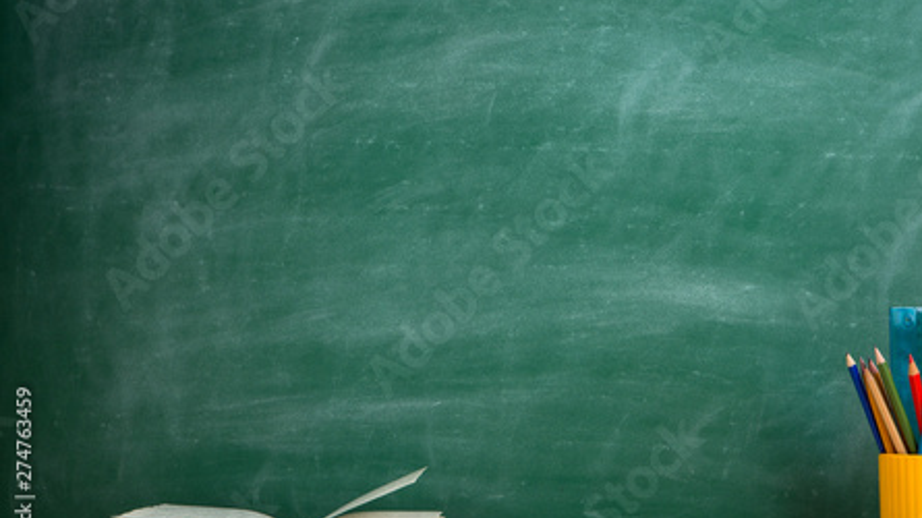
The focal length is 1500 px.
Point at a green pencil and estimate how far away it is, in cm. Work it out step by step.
Location: (896, 403)
Endpoints: (875, 349), (914, 452)
Span in pixels = sqrt((914 - 875)**2 + (452 - 349)**2) = 110 px
Physical span ~ 8.8 cm
Distance from the camera = focal length * physical span / span in pixels = 1500 * 8.8 / 110 = 120.0 cm
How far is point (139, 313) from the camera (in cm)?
132.2
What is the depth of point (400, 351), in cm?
131.6
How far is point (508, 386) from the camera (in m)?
1.313
